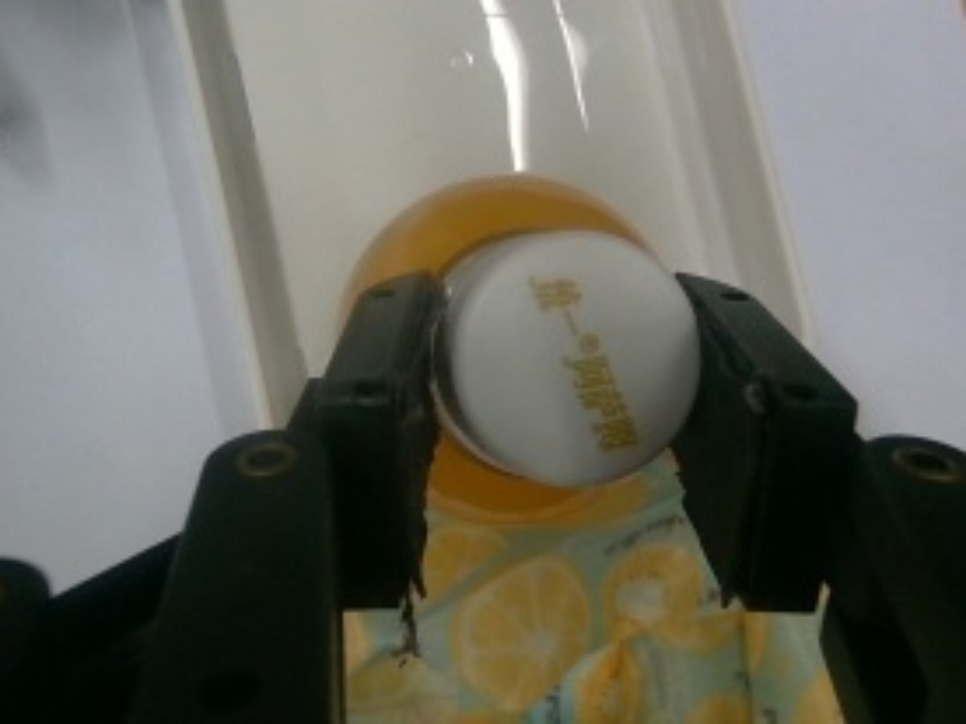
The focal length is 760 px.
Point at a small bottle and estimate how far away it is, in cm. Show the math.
Pixel: (565, 334)
Edge pixels: (436, 378), (677, 284)
Span in the image = √((677 − 436)² + (378 − 284)²) = 259 px
True span ≈ 3.2 cm
Distance = focal length × true span / span in the image = 760 × 3.2 / 259 = 9.4 cm
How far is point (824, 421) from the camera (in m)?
0.074
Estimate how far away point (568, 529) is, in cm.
22.5
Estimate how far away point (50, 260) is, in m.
0.276
